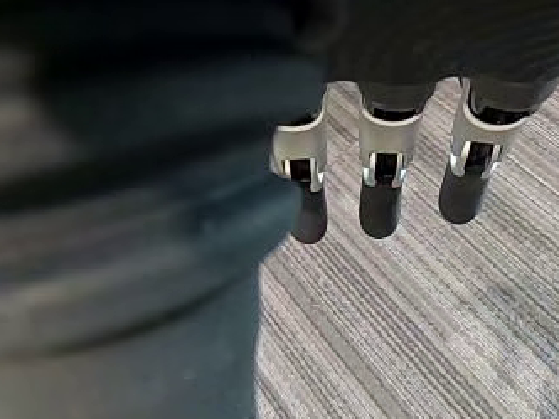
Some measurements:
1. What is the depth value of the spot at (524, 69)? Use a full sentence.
From the lens, the spot at (524, 69) is about 3 inches away.
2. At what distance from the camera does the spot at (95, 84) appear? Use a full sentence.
Along the camera's viewing axis, the spot at (95, 84) is 2 inches out.
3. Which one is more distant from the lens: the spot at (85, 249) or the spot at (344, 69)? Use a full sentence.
Of the spot at (85, 249) and the spot at (344, 69), the one sitting further away is the spot at (344, 69).
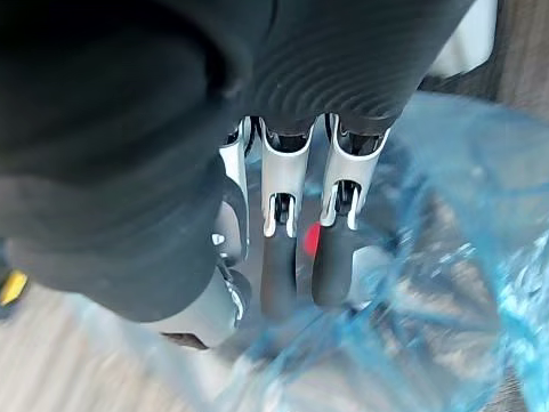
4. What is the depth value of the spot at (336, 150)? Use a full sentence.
From the lens, the spot at (336, 150) is about 4 inches away.
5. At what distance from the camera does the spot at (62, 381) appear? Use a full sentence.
Along the camera's viewing axis, the spot at (62, 381) is 28 inches out.
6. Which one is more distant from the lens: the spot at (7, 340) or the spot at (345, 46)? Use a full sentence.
Of the spot at (7, 340) and the spot at (345, 46), the one sitting further away is the spot at (7, 340).
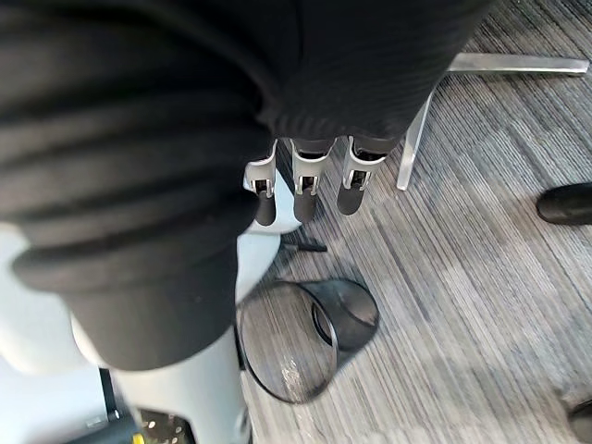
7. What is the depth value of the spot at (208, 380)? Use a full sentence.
From the lens, the spot at (208, 380) is about 3 inches away.
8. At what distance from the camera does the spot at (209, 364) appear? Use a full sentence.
Along the camera's viewing axis, the spot at (209, 364) is 3 inches out.
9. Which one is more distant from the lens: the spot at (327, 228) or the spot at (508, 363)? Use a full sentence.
Of the spot at (327, 228) and the spot at (508, 363), the one sitting further away is the spot at (327, 228).
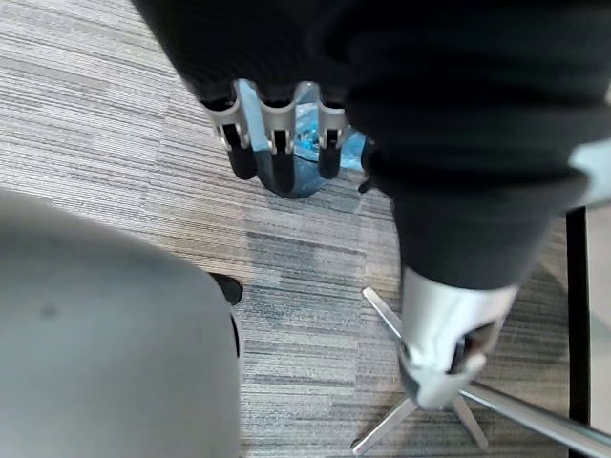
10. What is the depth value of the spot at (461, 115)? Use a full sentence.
From the lens, the spot at (461, 115) is about 2 inches away.
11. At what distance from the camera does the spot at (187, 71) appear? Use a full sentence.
Along the camera's viewing axis, the spot at (187, 71) is 3 inches out.
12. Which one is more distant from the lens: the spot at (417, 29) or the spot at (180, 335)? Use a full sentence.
Of the spot at (417, 29) and the spot at (180, 335), the one sitting further away is the spot at (180, 335).
